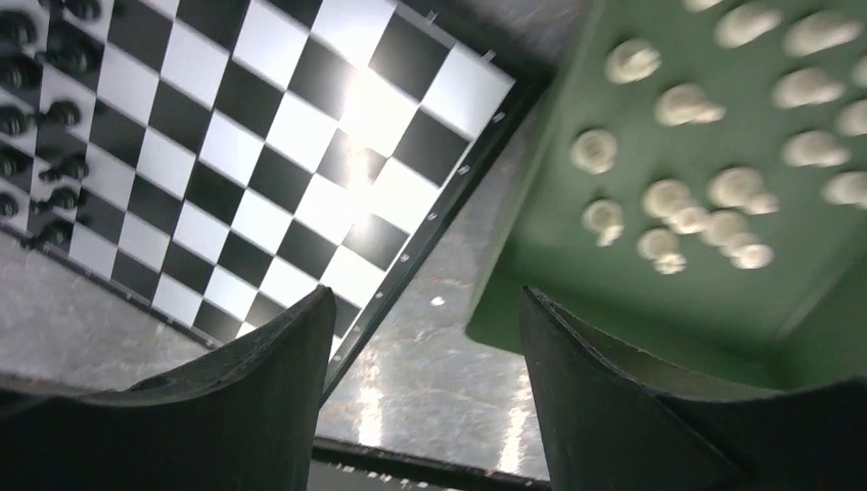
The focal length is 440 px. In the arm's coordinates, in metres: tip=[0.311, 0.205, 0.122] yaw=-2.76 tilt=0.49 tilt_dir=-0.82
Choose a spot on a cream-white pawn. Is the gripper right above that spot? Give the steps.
Cream-white pawn: at (826, 30)
Where the gripper would land: (462, 204)
Offset right in the picture ≈ 0.154 m
Offset up in the picture ≈ 0.083 m
Picture right, in the arm's axes = (cos(yaw), sin(yaw)) = (cos(-2.76), sin(-2.76)) = (-0.928, -0.372)
Picture up, in the arm's axes = (-sin(yaw), cos(yaw)) = (0.372, -0.928)
Move = offset right × picture right + offset up × picture up = 0.154 × (-0.928, -0.372) + 0.083 × (0.372, -0.928) = (-0.112, -0.134) m
New position = tip + move = (0.311, 0.205) + (-0.112, -0.134) = (0.199, 0.071) m
Distance to move = √((-0.112)² + (-0.134)²) = 0.175 m
Lined up (within 0.02 m)? 0.175 ≥ 0.02, so no
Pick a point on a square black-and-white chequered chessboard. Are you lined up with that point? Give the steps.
Square black-and-white chequered chessboard: at (290, 115)
Where the gripper would land: (462, 204)
Offset right in the picture ≈ -0.092 m
Offset up in the picture ≈ 0.045 m
Picture right, in the arm's axes = (cos(yaw), sin(yaw)) = (cos(-2.76), sin(-2.76)) = (-0.928, -0.372)
Picture up, in the arm's axes = (-sin(yaw), cos(yaw)) = (0.372, -0.928)
Move = offset right × picture right + offset up × picture up = -0.092 × (-0.928, -0.372) + 0.045 × (0.372, -0.928) = (0.102, -0.008) m
New position = tip + move = (0.311, 0.205) + (0.102, -0.008) = (0.413, 0.197) m
Distance to move = √(0.102² + (-0.008)²) = 0.102 m
Lined up (within 0.02 m)? 0.102 ≥ 0.02, so no
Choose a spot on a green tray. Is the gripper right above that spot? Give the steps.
Green tray: at (763, 326)
Where the gripper would land: (462, 204)
Offset right in the picture ≈ 0.175 m
Offset up in the picture ≈ -0.072 m
Picture right, in the arm's axes = (cos(yaw), sin(yaw)) = (cos(-2.76), sin(-2.76)) = (-0.928, -0.372)
Picture up, in the arm's axes = (-sin(yaw), cos(yaw)) = (0.372, -0.928)
Move = offset right × picture right + offset up × picture up = 0.175 × (-0.928, -0.372) + (-0.072) × (0.372, -0.928) = (-0.189, 0.002) m
New position = tip + move = (0.311, 0.205) + (-0.189, 0.002) = (0.122, 0.207) m
Distance to move = √((-0.189)² + 0.002²) = 0.189 m
Lined up (within 0.02 m)? 0.189 ≥ 0.02, so no
